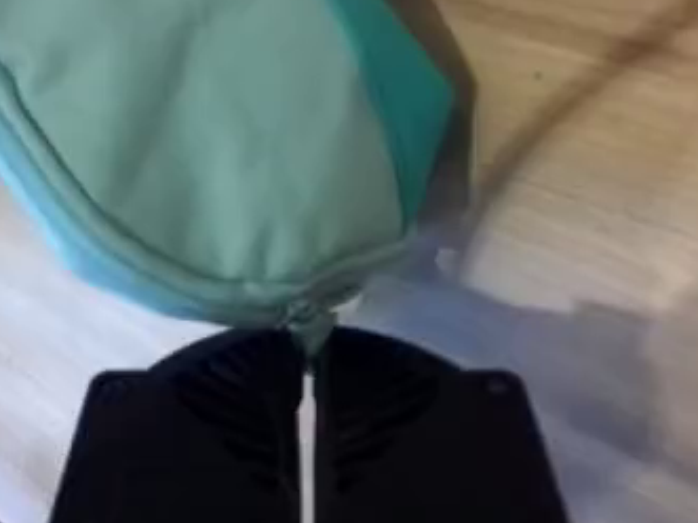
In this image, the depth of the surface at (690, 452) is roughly 19.3cm.
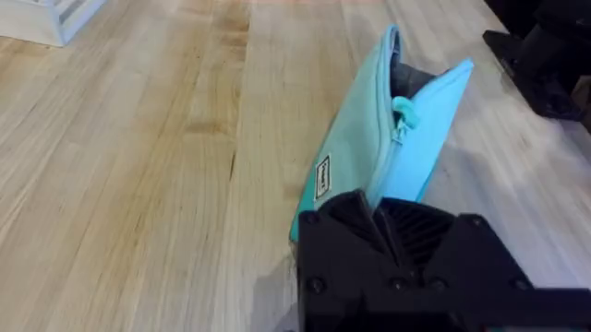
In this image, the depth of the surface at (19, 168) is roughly 25.2cm.
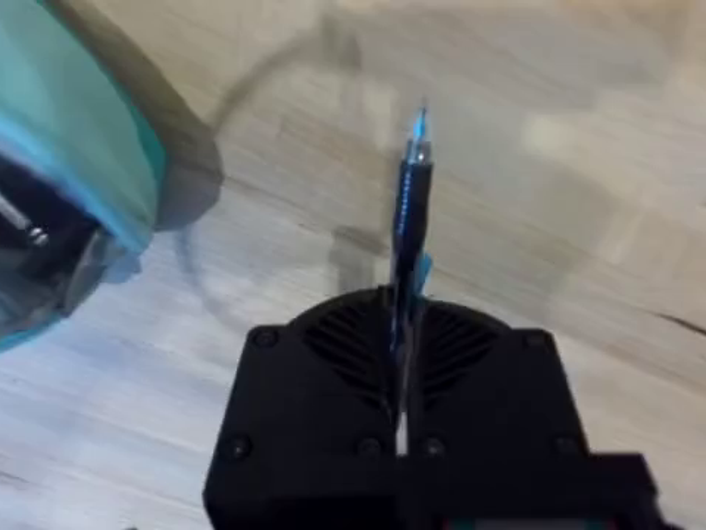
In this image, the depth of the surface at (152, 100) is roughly 24.0cm.
